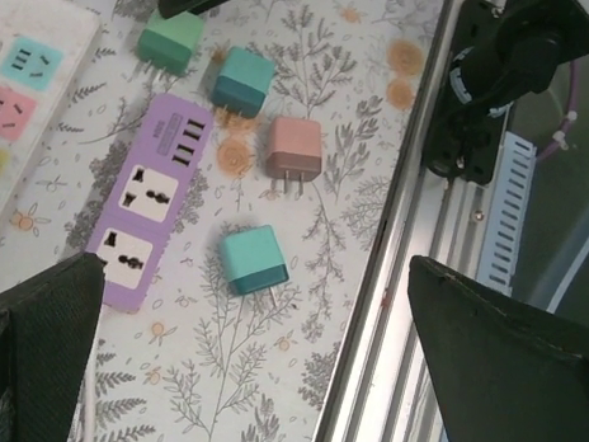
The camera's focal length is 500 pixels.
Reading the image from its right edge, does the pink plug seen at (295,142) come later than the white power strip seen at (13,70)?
no

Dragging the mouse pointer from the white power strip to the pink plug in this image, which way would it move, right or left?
right

